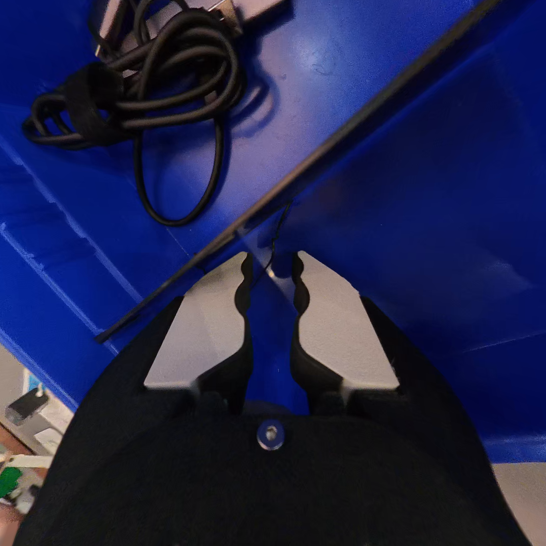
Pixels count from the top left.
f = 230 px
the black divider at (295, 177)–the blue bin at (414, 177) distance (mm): 89
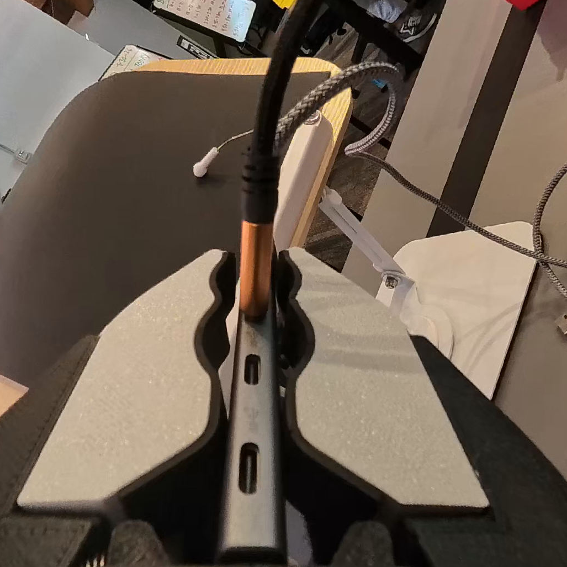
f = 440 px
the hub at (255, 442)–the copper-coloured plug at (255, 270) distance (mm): 40
